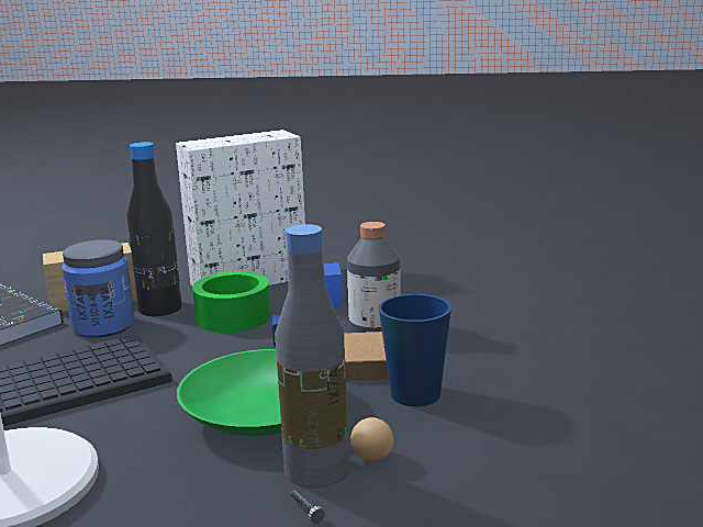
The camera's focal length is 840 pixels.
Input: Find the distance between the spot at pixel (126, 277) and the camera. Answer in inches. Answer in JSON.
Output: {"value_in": 42.5}
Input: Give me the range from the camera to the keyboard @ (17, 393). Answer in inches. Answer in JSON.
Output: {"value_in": 35.6}
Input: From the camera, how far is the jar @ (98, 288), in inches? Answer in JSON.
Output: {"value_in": 41.3}
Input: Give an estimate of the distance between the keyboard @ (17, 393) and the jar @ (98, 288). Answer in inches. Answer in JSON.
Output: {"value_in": 7.4}
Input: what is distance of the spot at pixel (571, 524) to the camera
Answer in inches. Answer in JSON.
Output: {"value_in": 27.0}
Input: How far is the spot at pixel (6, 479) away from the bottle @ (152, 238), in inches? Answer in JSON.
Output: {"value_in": 16.9}
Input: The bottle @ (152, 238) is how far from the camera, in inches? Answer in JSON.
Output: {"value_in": 43.4}
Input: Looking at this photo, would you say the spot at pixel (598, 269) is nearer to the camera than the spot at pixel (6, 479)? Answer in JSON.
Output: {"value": false}
